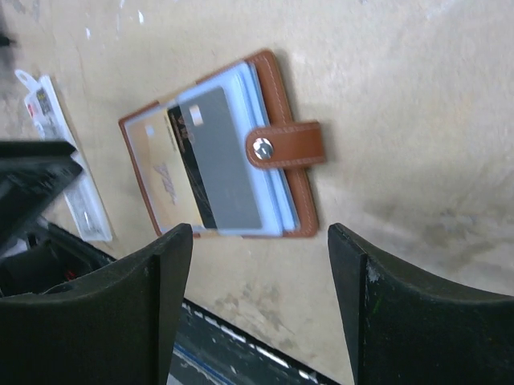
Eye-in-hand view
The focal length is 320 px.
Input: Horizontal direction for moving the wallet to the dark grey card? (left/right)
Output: left
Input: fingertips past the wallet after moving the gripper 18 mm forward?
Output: no
